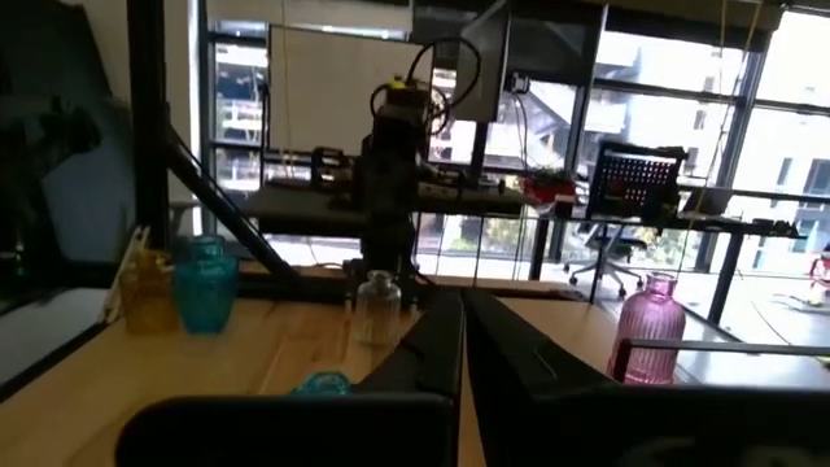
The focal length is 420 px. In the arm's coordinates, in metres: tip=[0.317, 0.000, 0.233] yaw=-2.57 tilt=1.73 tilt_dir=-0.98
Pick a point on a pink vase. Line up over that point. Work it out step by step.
Pink vase: at (652, 318)
Spot straight below the gripper: below the image
Offset right in the image ≈ 0.235 m
Offset up in the image ≈ 0.298 m
Image right, in the arm's axes = (cos(yaw), sin(yaw)) = (cos(-2.57), sin(-2.57)) = (-0.841, -0.541)
Image up, in the arm's axes = (-sin(yaw), cos(yaw)) = (0.541, -0.841)
Move = offset right · image right + offset up · image up = 0.235 · (-0.841, -0.541) + 0.298 · (0.541, -0.841) = (-0.036, -0.378) m
Target = tip + move = (0.317, 0.000) + (-0.036, -0.378) = (0.281, -0.378) m
Length of the move = √((-0.036)² + (-0.378)²) = 0.380 m
Lined up before moving (within 0.02 m)? 0.380 ≥ 0.02, so no
